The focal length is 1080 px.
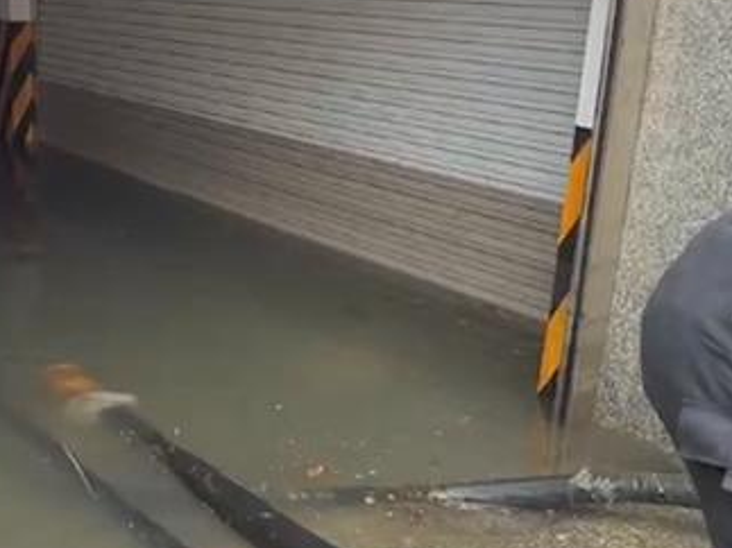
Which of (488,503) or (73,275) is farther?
(73,275)

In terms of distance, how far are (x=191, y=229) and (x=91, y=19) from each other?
7.97 feet

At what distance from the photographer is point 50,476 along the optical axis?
326 centimetres

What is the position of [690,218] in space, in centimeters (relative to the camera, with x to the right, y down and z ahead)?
(90, -16, 362)

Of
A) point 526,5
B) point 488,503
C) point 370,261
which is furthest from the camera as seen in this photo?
point 370,261

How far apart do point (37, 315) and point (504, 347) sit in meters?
1.96

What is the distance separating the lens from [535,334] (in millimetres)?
4903

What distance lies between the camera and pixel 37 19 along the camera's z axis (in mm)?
8394

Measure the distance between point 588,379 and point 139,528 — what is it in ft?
5.44

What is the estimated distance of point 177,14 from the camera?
6.93 metres

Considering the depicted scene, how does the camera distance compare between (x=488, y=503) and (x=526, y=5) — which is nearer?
(x=488, y=503)

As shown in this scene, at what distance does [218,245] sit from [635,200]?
2.76 meters

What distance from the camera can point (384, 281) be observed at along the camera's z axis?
554 cm

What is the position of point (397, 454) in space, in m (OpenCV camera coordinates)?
(0.08, 0.59, 3.67)

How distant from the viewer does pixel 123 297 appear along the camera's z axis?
16.4 ft

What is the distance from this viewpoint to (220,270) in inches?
218

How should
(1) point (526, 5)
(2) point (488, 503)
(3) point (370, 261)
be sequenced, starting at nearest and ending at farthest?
(2) point (488, 503) → (1) point (526, 5) → (3) point (370, 261)

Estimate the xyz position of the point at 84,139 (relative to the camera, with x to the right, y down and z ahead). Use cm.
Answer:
(-214, -105, 810)

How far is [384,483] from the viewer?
345cm

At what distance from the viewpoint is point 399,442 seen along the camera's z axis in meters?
3.76

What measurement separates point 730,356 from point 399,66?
12.4 feet

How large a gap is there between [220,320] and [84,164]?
3653mm
